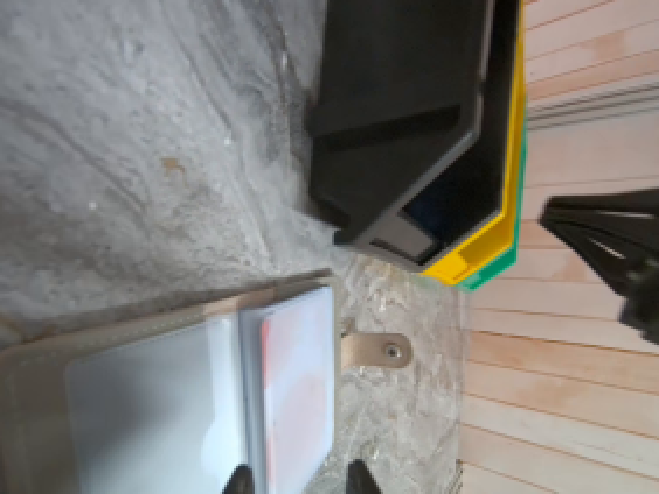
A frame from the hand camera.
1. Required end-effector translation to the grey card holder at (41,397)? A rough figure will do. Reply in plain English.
Move 7 cm to the left, 3 cm up and 0 cm forward.
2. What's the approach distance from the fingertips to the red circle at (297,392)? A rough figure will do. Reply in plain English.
The red circle at (297,392) is 6 cm ahead.
